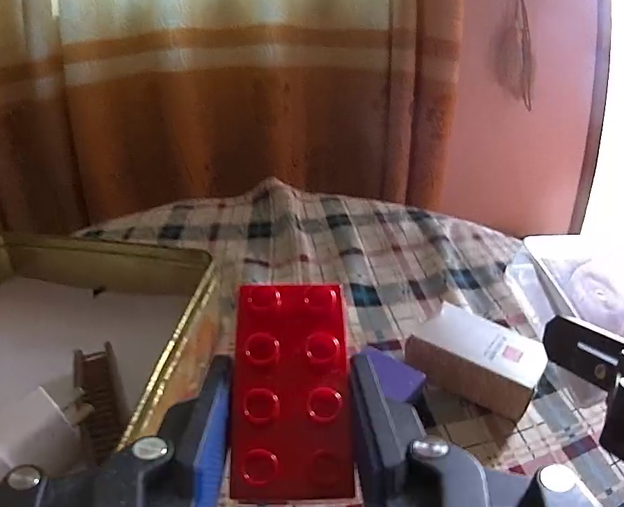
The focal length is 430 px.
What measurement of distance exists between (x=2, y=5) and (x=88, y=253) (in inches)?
21.63

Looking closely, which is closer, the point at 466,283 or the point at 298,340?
the point at 298,340

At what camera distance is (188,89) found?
0.58m

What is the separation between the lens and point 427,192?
2.223 feet

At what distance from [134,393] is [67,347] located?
6.6 cm

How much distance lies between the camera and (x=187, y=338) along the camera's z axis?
0.657ft

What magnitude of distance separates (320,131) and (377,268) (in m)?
0.41

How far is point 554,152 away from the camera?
34.25 inches

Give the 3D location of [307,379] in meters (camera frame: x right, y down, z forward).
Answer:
(-0.001, 0.032, 0.106)

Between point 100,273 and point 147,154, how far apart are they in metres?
0.41

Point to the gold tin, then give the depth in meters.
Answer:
[196,302], 0.214 meters

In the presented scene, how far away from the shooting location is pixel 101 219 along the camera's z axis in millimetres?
643

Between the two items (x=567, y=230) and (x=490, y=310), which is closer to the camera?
(x=490, y=310)

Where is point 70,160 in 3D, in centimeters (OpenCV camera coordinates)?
(-38.5, -15.1, 59.3)

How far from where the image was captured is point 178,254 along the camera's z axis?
0.863 feet

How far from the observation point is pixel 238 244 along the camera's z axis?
37.0cm

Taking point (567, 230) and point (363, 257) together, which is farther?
point (567, 230)

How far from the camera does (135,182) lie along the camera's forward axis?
0.65 metres
